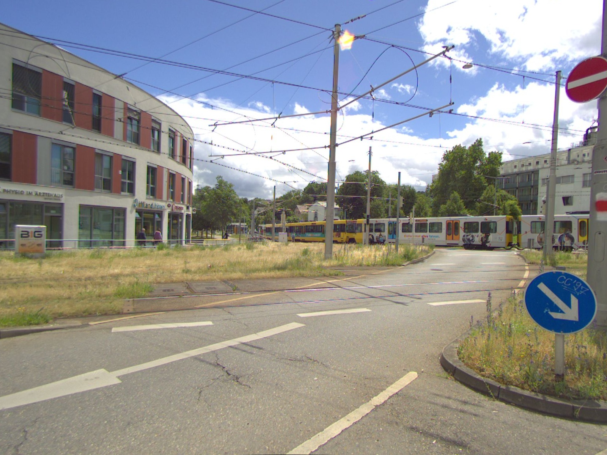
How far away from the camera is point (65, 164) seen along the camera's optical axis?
80.1 ft

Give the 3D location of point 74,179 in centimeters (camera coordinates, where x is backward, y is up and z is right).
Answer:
(-2469, 313, -1541)

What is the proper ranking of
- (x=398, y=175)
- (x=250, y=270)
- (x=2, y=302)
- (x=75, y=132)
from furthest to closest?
(x=75, y=132), (x=398, y=175), (x=250, y=270), (x=2, y=302)

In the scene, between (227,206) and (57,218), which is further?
(227,206)

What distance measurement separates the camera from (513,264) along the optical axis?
668 inches

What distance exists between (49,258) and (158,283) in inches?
359

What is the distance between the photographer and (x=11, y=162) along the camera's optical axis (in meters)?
21.3

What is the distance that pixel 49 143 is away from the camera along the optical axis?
23245mm

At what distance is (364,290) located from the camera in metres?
9.22

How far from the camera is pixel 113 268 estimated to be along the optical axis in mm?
12125

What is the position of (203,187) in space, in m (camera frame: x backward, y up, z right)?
(-61.91, 6.32, -16.72)

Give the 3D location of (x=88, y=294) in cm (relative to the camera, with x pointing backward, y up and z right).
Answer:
(-791, -139, -463)

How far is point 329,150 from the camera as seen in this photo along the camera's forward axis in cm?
1709

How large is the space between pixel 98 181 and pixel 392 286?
25083 mm

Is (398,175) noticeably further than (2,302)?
Yes

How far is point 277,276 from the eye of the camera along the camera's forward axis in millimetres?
10872

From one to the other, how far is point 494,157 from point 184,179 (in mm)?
64324

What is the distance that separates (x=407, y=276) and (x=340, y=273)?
2.08 m

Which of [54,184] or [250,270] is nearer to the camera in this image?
[250,270]

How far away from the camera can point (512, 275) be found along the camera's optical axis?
12.6 metres

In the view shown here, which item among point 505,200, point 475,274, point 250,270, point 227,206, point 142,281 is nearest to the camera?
point 142,281

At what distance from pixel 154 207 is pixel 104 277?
24612 millimetres

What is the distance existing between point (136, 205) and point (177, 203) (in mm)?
8000
